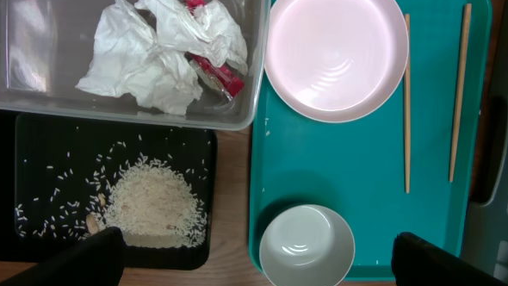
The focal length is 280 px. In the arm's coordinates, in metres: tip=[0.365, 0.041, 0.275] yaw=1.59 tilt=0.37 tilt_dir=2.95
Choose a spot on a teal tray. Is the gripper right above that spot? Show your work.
Teal tray: at (362, 170)
Going straight down, the gripper lands at: (243, 149)
Gap right in the picture ≈ 0.166 m
Gap up in the picture ≈ -0.029 m
Picture right, in the arm's axes = (cos(yaw), sin(yaw)) = (cos(1.59), sin(1.59)) = (-0.019, 1.000)
Picture up, in the arm's axes = (-sin(yaw), cos(yaw)) = (-1.000, -0.019)
Move = gap right * picture right + gap up * picture up = 0.166 * (-0.019, 1.000) + (-0.029) * (-1.000, -0.019) = (0.026, 0.167) m
New position = tip + move = (0.365, 0.041) + (0.026, 0.167) = (0.391, 0.208) m
Distance to move = sqrt(0.026^2 + 0.167^2) = 0.169 m
Lined up (within 0.02 m)? 0.169 >= 0.02, so no
